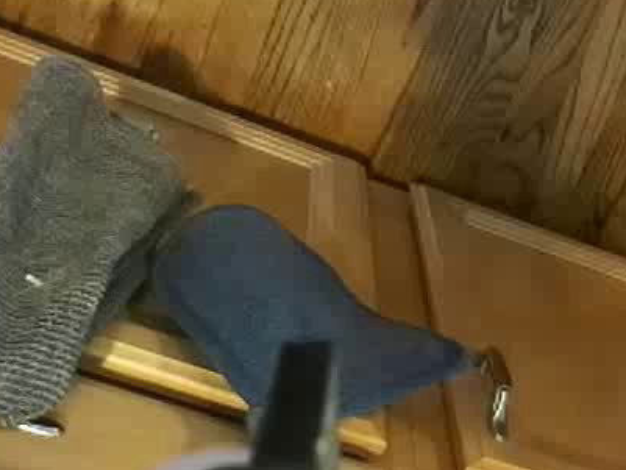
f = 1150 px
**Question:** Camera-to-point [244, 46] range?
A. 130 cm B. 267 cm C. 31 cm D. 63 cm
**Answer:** A

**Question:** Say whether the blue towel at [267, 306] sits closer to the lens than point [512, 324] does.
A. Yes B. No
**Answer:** A

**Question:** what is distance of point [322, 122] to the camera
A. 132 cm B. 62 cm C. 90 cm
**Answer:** A

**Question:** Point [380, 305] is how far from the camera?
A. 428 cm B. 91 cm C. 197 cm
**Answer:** B

